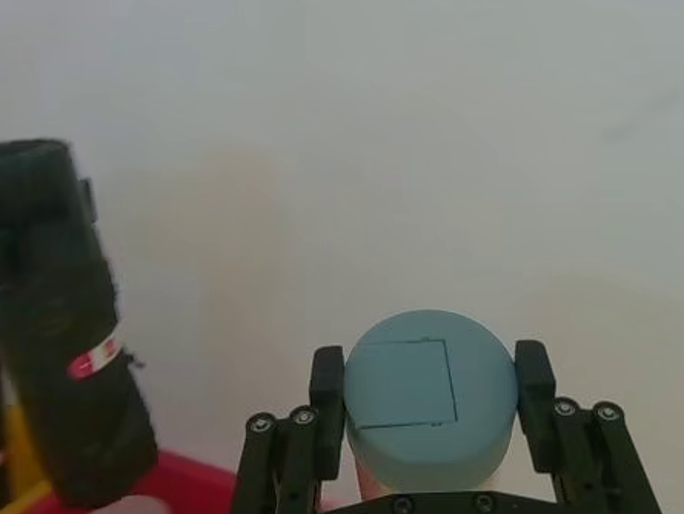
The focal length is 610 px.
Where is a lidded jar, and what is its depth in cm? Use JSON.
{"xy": [428, 405], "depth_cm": 15.6}
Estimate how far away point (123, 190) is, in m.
0.427
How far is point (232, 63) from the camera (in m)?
0.384
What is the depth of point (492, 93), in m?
0.342
